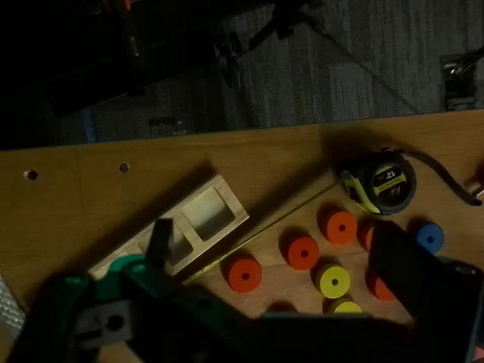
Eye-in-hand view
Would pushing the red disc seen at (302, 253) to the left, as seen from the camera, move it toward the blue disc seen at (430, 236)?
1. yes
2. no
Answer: 2. no
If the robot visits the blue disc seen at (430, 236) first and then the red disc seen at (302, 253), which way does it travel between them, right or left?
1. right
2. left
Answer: 2. left
